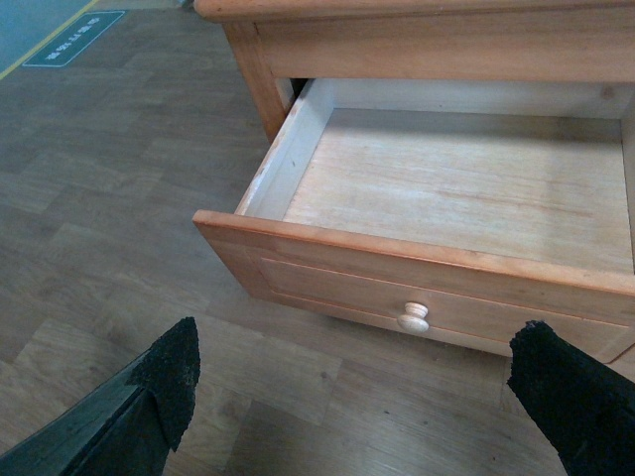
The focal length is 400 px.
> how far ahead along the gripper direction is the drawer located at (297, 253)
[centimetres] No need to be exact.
19
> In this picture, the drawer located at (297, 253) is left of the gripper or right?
left
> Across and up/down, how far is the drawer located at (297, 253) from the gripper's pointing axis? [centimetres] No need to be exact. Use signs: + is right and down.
(-3, 10)
